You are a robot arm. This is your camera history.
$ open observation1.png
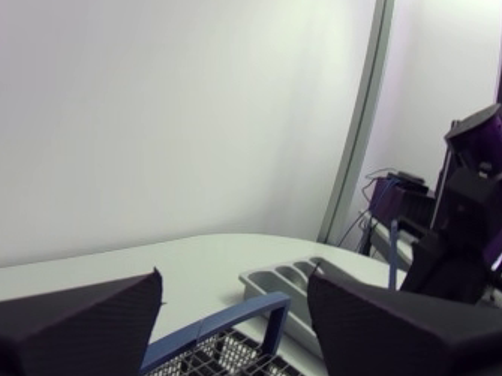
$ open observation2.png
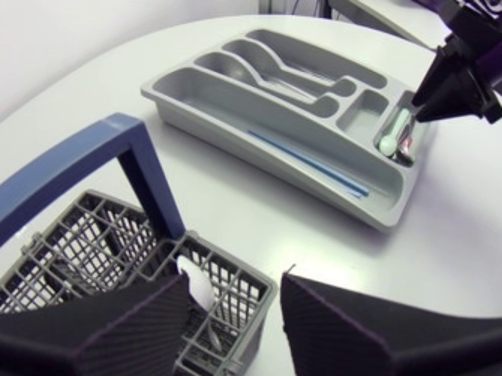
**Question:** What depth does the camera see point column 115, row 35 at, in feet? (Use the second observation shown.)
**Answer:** 2.2 feet

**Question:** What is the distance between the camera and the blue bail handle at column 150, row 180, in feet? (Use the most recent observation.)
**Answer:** 0.5 feet

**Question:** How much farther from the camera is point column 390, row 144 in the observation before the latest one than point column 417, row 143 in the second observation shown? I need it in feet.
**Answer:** 5.5 feet

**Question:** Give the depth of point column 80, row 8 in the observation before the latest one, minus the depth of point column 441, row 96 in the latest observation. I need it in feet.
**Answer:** 0.7 feet

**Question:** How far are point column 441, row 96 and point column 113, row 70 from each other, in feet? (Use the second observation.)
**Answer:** 1.8 feet

